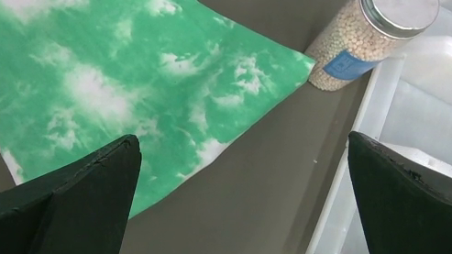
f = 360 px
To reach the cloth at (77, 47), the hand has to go left.
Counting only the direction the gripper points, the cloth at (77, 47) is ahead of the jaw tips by sixteen centimetres.
